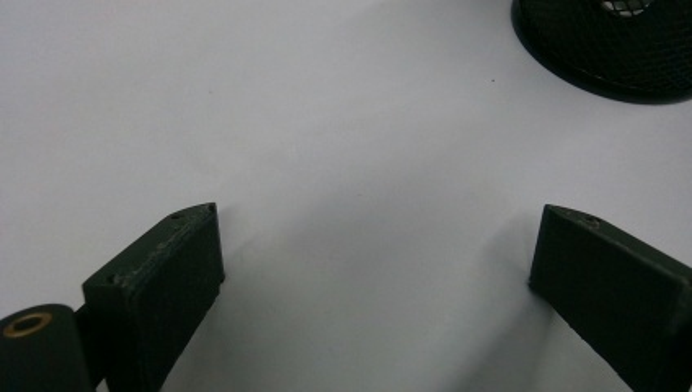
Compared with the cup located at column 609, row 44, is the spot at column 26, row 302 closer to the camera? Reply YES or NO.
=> YES
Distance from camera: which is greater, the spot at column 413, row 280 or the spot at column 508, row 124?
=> The spot at column 508, row 124
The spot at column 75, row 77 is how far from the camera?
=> 141 mm
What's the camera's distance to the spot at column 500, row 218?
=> 111 mm
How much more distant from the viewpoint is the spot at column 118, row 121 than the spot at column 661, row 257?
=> 68 mm
